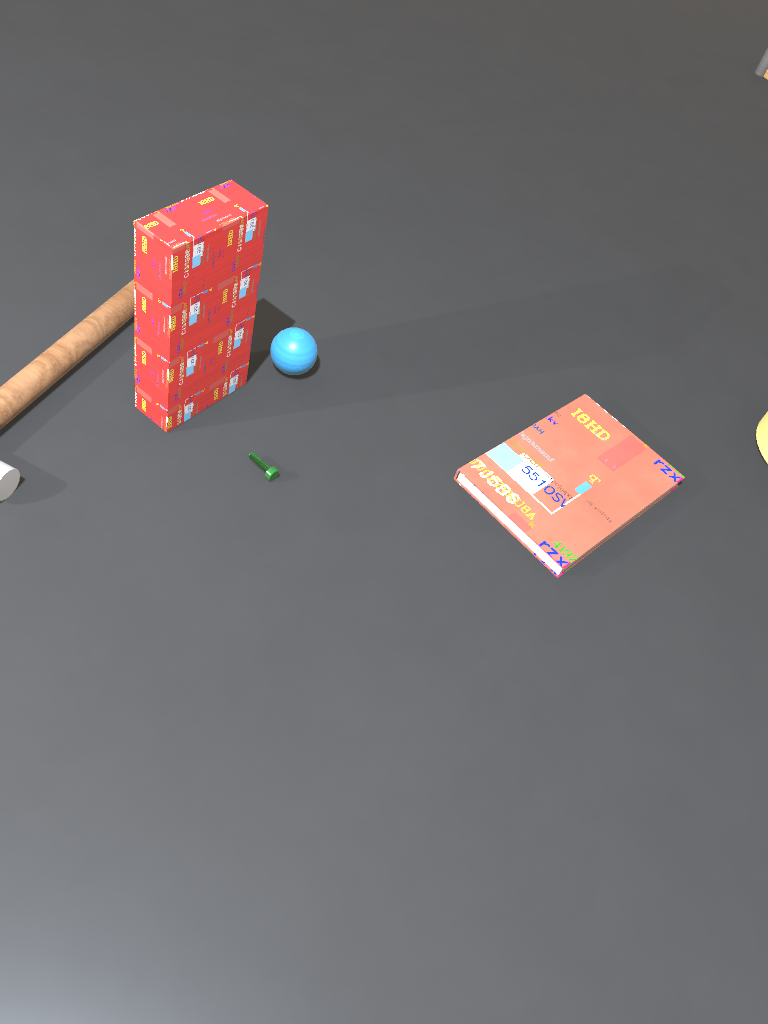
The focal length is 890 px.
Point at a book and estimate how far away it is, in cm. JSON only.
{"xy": [568, 482], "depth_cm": 79.0}
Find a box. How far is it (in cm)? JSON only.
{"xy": [195, 300], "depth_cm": 66.1}
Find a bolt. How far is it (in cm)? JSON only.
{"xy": [264, 467], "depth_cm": 73.4}
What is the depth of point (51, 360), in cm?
73.5
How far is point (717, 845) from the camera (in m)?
0.62
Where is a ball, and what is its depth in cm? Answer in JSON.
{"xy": [293, 351], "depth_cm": 78.8}
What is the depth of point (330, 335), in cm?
86.6
